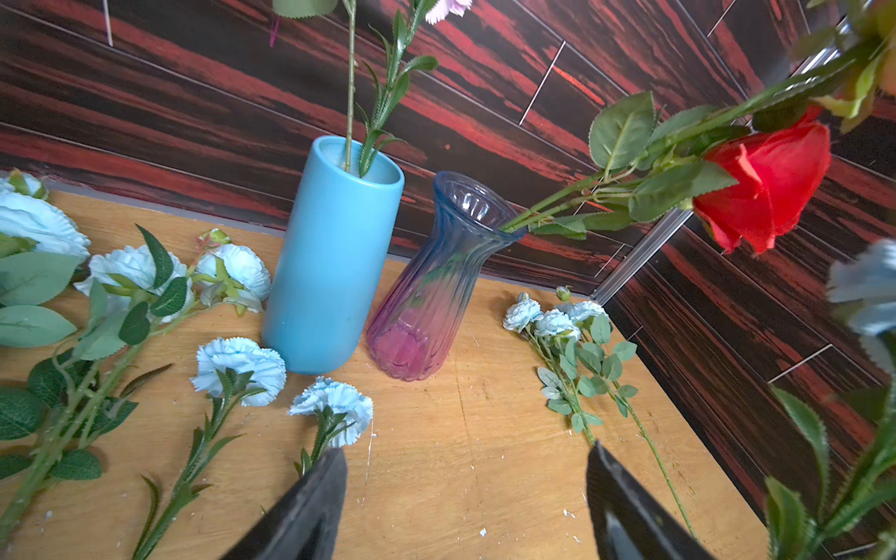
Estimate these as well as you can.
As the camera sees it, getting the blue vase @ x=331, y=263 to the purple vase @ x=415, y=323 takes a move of 5.7cm right, 5.6cm down and 8.2cm forward.
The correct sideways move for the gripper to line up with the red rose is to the right.
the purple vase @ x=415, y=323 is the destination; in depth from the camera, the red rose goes farther
